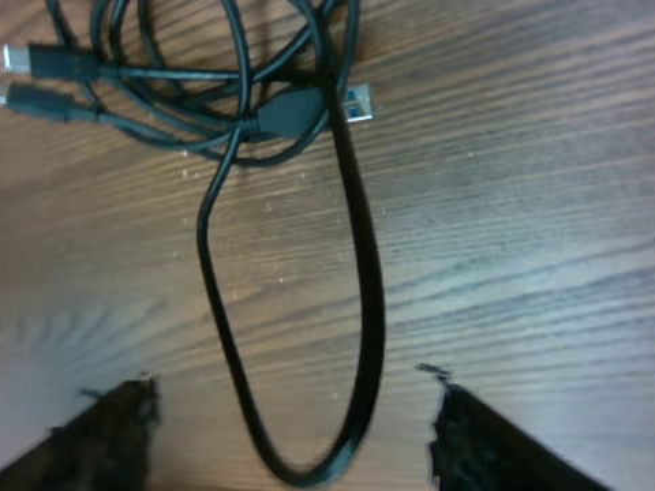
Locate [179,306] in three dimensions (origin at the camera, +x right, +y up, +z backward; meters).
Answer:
(-0.090, -0.037, -0.263)

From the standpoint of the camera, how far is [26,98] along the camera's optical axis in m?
0.17

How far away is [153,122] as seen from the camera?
0.21 meters

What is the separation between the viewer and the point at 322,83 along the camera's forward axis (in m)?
0.15

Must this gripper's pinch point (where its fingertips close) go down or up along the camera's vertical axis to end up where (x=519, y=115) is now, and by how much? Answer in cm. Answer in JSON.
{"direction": "up", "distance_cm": 8.2}

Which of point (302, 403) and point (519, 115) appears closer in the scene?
point (519, 115)

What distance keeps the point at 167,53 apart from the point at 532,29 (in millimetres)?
144

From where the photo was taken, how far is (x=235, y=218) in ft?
0.72

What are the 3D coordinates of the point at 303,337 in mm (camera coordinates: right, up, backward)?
(-14, -52, -249)

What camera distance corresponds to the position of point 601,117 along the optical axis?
0.525ft

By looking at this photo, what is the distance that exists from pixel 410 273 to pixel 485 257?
34mm

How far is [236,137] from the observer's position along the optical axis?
17.0cm

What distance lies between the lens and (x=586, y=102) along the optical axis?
15.9 cm

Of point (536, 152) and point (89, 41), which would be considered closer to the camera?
point (536, 152)

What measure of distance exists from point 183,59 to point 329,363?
0.17 metres

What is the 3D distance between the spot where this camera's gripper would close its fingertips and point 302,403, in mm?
192

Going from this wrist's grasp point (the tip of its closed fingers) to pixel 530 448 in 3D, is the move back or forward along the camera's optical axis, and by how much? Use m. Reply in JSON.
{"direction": "back", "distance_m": 0.028}

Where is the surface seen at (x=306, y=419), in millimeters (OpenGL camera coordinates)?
(-14, -112, -283)

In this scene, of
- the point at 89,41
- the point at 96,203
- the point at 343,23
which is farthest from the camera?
the point at 96,203

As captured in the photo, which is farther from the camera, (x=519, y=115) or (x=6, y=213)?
(x=6, y=213)

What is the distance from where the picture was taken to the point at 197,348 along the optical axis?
0.911 feet

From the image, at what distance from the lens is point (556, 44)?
0.501 feet

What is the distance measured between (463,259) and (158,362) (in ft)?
0.70

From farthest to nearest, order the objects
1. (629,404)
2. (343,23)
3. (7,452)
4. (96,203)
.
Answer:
(7,452), (96,203), (629,404), (343,23)

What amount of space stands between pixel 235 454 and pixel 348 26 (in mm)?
298

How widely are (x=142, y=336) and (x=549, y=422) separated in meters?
0.24

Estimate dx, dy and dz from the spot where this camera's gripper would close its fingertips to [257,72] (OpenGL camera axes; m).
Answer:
(-0.022, 0.103, -0.080)
